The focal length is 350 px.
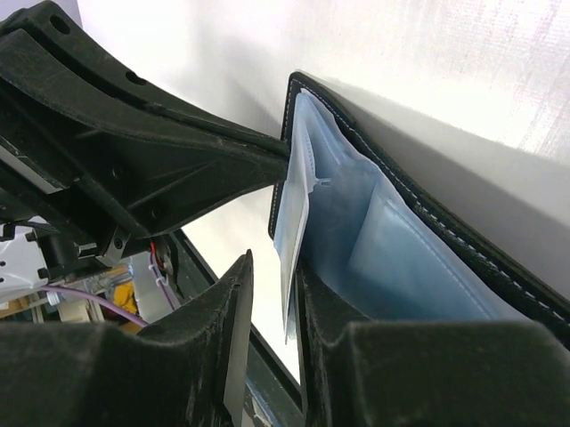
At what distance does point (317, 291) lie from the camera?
0.100 m

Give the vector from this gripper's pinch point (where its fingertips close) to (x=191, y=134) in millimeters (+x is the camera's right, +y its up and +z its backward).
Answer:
(-36, 55, -4)

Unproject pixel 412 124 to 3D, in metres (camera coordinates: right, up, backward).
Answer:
(0.044, 0.032, -0.121)

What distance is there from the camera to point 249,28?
7.20 inches

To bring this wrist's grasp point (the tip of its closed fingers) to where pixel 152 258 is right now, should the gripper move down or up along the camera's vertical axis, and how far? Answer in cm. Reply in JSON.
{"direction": "down", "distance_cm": 5.4}

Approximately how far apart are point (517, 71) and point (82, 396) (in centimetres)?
11.4

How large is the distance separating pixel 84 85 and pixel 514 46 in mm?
146

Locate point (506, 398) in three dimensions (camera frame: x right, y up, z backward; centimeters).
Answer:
(1.9, -1.6, -3.0)

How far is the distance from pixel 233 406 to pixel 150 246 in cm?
46.0

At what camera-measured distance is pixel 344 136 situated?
13.9 cm

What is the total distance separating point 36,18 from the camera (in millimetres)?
131

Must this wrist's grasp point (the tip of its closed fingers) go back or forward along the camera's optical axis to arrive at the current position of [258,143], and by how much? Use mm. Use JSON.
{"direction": "forward", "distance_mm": 20}

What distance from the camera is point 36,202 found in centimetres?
14.4

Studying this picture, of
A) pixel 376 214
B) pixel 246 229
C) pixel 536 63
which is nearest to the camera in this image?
pixel 536 63

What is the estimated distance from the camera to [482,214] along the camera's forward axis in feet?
0.362

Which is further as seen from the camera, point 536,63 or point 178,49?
point 178,49

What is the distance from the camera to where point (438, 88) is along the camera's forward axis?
0.110 m

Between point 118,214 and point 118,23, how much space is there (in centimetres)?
31.1

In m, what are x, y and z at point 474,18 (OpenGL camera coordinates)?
(0.052, 0.055, -0.096)

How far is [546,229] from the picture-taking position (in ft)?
0.317

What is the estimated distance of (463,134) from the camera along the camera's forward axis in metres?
0.108

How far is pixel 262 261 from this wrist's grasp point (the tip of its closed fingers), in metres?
0.105

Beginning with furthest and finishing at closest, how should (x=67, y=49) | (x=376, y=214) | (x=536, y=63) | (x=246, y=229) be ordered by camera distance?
1. (x=246, y=229)
2. (x=67, y=49)
3. (x=376, y=214)
4. (x=536, y=63)

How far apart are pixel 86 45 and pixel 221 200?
0.290ft

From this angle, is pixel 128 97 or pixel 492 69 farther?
pixel 128 97

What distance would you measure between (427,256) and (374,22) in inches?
3.28

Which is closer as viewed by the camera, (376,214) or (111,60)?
(376,214)
